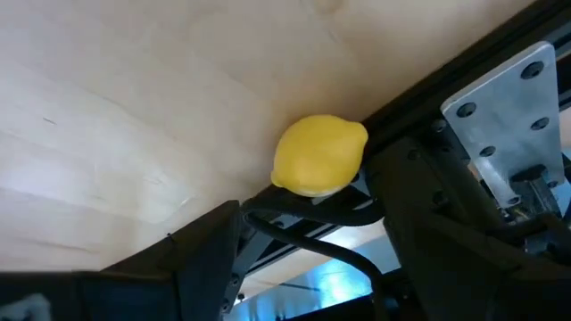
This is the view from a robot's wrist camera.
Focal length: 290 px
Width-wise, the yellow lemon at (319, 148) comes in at 2 in.
